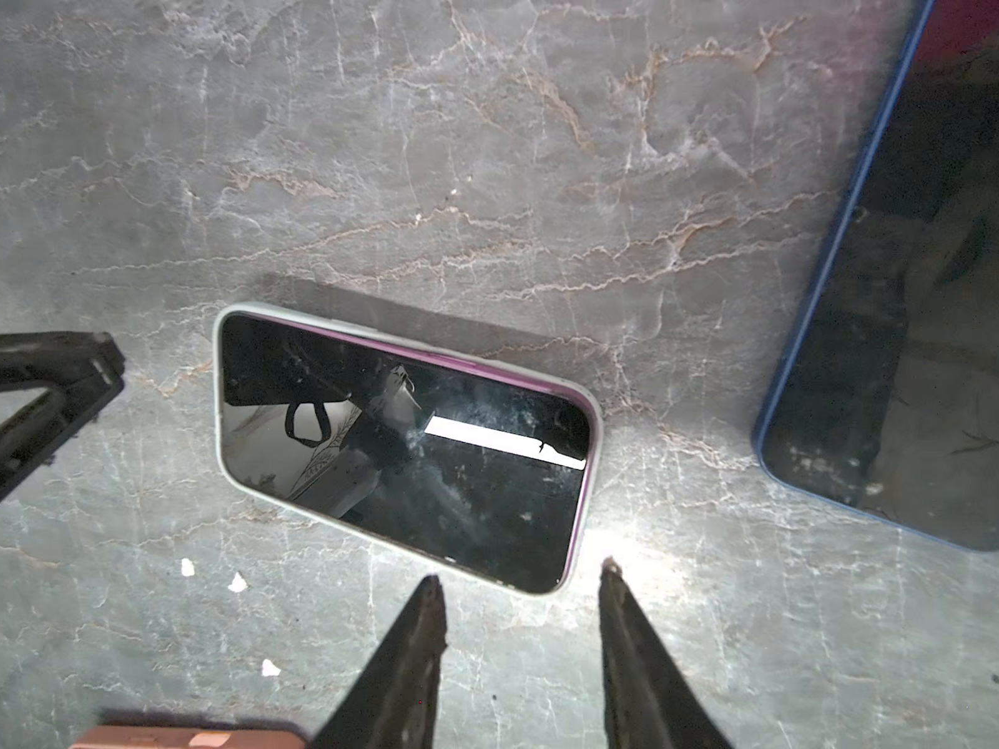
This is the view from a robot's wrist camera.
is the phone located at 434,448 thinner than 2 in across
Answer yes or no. no
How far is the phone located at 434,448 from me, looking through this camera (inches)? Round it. approximately 6 in
